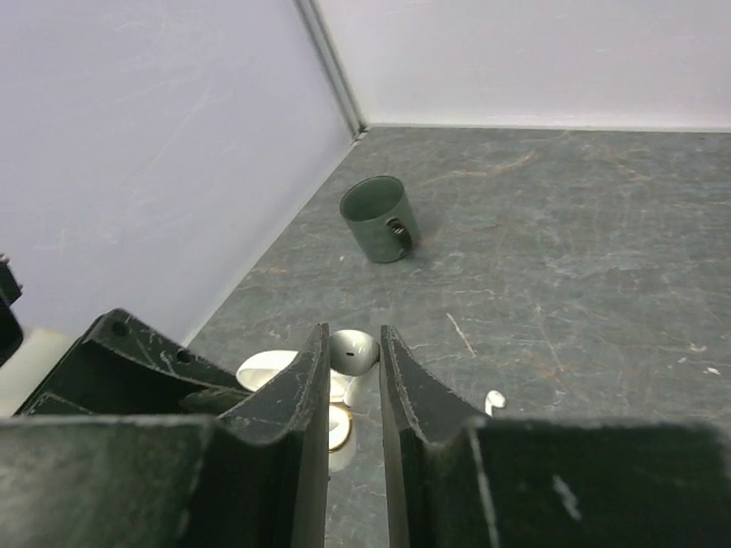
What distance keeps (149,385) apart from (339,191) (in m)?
0.605

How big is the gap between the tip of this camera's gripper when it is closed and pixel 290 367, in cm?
4.5

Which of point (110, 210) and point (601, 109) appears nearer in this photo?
point (110, 210)

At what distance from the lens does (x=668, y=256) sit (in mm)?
479

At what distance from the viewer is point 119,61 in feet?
1.891

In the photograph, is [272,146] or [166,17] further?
[272,146]

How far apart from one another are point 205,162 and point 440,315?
17.52 inches

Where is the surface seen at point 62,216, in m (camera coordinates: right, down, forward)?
(-0.384, -0.075, 0.564)

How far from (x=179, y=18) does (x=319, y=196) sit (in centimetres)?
33.4

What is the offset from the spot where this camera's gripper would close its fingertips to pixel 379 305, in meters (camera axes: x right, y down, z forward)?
(0.023, 0.019, 0.431)

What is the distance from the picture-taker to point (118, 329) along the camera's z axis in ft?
0.686

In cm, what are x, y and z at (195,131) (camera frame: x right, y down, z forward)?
(-25.7, -22.0, 68.2)

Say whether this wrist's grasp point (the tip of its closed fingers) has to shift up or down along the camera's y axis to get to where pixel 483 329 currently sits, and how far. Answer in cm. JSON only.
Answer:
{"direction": "down", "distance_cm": 4.0}

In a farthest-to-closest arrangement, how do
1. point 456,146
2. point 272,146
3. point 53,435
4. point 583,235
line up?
point 272,146 → point 456,146 → point 583,235 → point 53,435

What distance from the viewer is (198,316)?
0.741m

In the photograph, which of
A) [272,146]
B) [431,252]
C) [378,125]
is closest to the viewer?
[431,252]

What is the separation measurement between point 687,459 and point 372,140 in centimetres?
87.0

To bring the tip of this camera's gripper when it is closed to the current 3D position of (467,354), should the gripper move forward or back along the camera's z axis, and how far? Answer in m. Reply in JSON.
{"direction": "forward", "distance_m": 0.339}

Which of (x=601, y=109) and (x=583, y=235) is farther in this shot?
(x=601, y=109)

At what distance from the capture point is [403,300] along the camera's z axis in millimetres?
570

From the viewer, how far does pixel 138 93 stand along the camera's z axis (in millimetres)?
605

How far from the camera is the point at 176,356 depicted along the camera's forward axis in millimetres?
215

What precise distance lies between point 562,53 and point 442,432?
0.711 m

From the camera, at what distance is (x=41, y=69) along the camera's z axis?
0.515 m

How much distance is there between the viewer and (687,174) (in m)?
0.542

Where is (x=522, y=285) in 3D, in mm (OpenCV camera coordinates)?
(186, 13, 521)

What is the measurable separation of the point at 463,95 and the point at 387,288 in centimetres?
39.9
